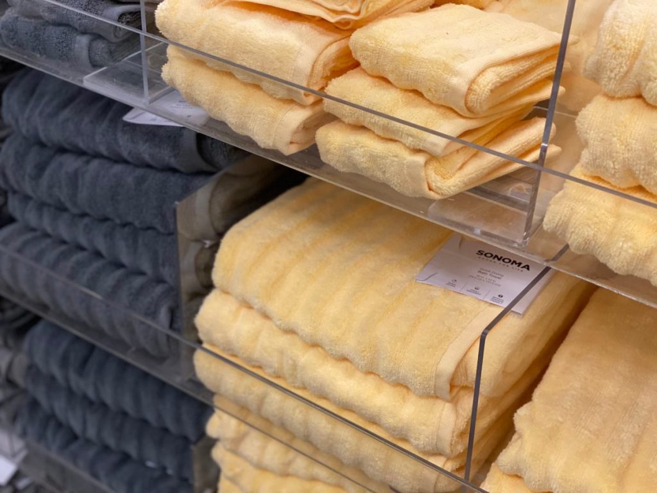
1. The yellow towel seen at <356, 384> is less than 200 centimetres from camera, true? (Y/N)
Y
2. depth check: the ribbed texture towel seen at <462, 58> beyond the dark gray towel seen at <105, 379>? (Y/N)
N
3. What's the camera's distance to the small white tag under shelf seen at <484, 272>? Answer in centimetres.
roughly 136.2 centimetres
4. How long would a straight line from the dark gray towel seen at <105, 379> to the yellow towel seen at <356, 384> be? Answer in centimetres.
roughly 53.8 centimetres
